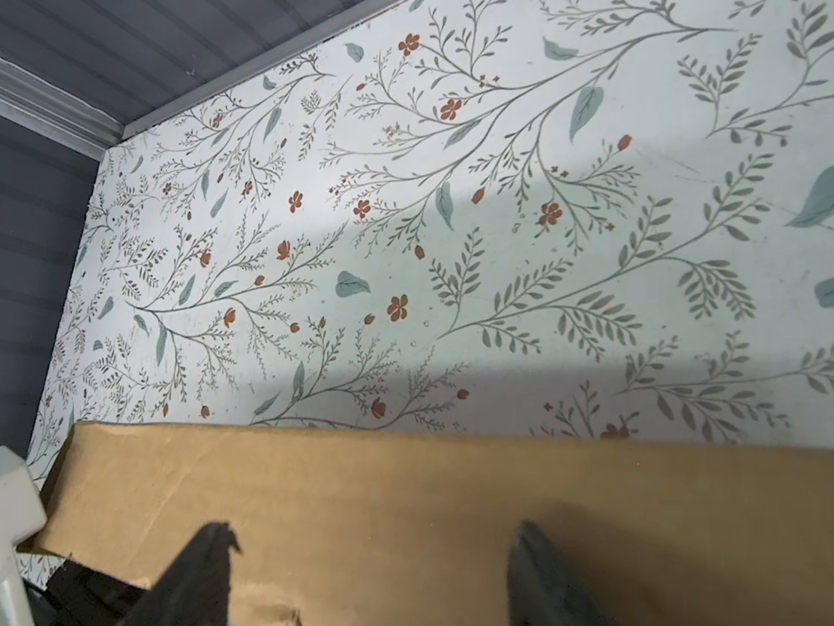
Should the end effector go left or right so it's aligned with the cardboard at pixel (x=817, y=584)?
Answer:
Right
